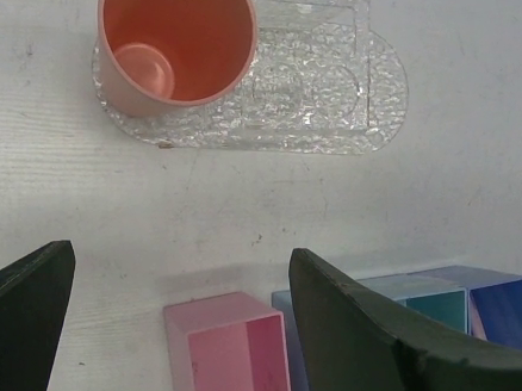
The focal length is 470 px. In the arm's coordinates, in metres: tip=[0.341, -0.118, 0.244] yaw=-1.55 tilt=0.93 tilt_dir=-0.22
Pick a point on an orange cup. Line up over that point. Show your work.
Orange cup: at (175, 11)
Where the gripper would land: (101, 225)
Error right in the image: about 0.038 m
Error up in the image: about 0.145 m
Image right, in the arm's axes = (cos(yaw), sin(yaw)) = (cos(-1.55), sin(-1.55)) = (0.021, -1.000)
Image up, in the arm's axes = (-sin(yaw), cos(yaw)) = (1.000, 0.021)
Move = error right * image right + error up * image up = 0.038 * (0.021, -1.000) + 0.145 * (1.000, 0.021) = (0.146, -0.035) m
New position = tip + move = (0.341, -0.118) + (0.146, -0.035) = (0.487, -0.153) m
Distance to move = sqrt(0.146^2 + (-0.035)^2) = 0.150 m
Lined up to begin with (within 0.02 m)? 0.150 >= 0.02, so no
